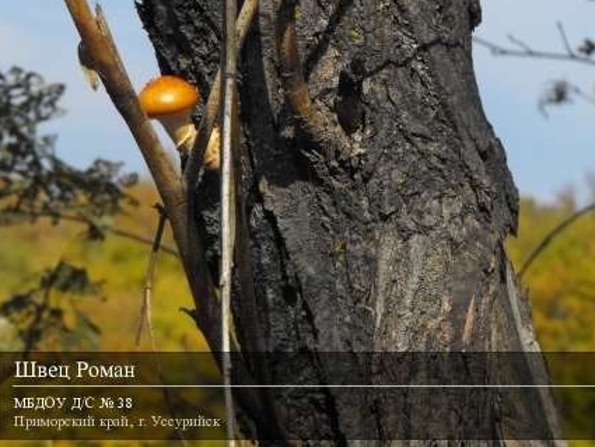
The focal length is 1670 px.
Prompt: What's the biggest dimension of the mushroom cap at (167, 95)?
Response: 5 cm.

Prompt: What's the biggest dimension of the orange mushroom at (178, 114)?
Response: 9 cm.

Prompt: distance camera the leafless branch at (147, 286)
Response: 140 cm.

